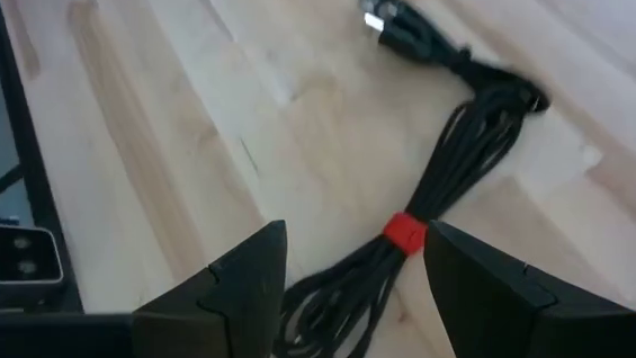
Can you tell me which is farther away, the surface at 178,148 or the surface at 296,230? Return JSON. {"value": "surface at 178,148"}
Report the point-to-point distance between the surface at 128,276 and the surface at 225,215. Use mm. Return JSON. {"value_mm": 78}
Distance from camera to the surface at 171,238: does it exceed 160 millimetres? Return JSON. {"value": true}
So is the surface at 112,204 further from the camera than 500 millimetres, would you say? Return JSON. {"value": false}
